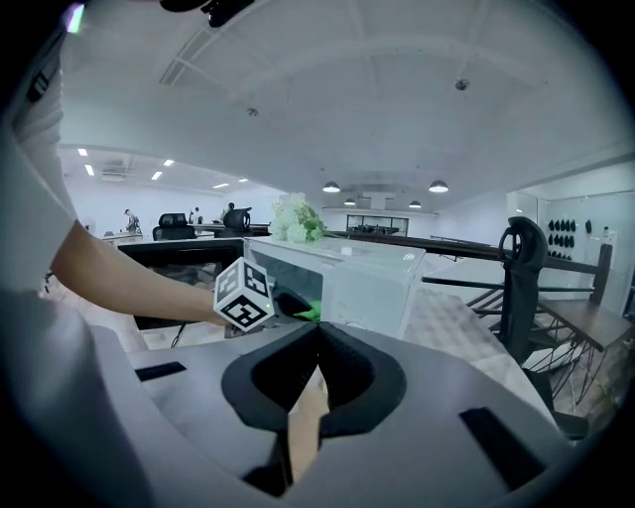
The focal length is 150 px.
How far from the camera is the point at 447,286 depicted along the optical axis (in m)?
0.703

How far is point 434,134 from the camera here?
7.378 ft

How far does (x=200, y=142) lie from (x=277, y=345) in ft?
11.558

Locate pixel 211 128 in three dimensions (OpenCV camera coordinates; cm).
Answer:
(-191.2, -217.8, 188.9)

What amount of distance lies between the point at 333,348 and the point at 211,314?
0.225m

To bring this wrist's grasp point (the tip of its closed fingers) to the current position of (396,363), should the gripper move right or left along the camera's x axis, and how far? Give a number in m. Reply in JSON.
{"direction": "right", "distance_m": 0.043}

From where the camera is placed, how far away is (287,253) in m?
0.276

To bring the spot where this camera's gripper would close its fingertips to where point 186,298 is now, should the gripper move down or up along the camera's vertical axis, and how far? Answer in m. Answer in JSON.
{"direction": "down", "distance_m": 0.025}

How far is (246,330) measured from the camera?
20.8cm

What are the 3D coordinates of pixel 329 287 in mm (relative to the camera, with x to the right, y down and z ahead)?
(16, 54, 213)

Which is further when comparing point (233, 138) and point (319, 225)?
point (233, 138)

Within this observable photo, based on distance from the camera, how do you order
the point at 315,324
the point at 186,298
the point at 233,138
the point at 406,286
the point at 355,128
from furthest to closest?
the point at 355,128 > the point at 233,138 > the point at 186,298 > the point at 406,286 > the point at 315,324

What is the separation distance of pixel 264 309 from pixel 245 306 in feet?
0.088

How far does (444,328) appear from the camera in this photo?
366 mm

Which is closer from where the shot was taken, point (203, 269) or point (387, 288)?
point (387, 288)

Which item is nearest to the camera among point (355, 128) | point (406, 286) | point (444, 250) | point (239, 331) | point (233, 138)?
point (406, 286)

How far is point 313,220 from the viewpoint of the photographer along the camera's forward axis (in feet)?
1.232

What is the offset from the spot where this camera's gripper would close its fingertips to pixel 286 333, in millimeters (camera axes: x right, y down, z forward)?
(-13, -1, -21)

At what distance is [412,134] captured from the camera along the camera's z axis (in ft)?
8.202

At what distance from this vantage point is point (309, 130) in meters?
2.887

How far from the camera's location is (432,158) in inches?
117.03

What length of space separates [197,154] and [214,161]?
0.400 m

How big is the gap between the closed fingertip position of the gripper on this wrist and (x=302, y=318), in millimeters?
196

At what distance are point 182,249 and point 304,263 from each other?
32.7cm

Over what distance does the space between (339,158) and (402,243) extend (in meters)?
4.161

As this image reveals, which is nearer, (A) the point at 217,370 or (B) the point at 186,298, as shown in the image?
(A) the point at 217,370

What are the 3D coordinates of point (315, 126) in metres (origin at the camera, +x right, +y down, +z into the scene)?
(-0.086, -2.746, 2.772)
